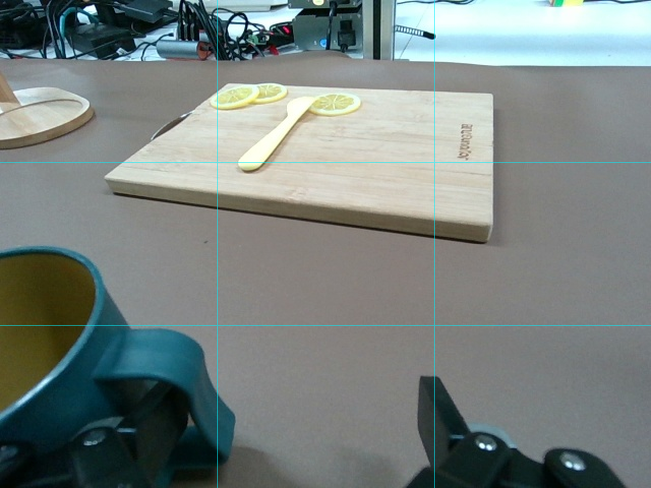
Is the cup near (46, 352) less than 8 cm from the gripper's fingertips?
No.
